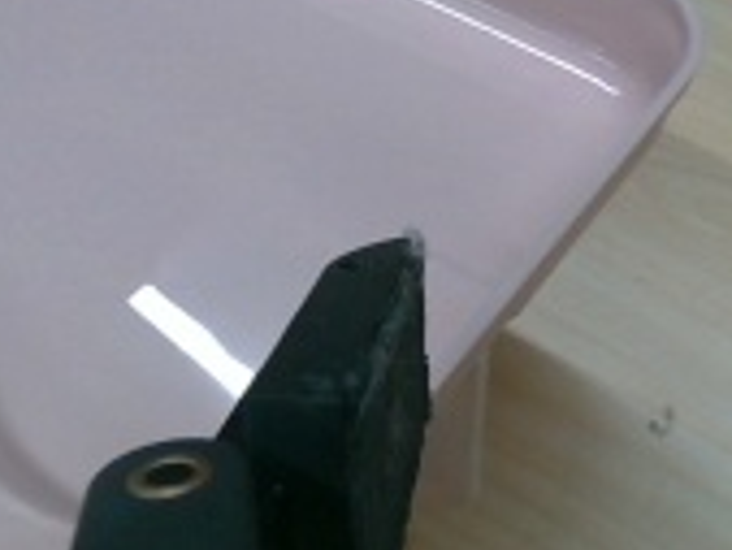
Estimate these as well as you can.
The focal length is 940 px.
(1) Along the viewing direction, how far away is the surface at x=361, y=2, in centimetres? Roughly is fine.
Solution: 21 cm
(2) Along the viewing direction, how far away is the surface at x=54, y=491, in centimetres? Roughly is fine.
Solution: 17 cm
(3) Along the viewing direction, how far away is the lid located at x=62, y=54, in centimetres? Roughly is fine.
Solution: 21 cm
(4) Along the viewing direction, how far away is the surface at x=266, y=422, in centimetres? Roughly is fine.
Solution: 7 cm
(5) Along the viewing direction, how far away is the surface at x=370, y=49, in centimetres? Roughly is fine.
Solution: 20 cm
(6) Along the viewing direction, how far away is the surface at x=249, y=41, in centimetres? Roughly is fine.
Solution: 21 cm
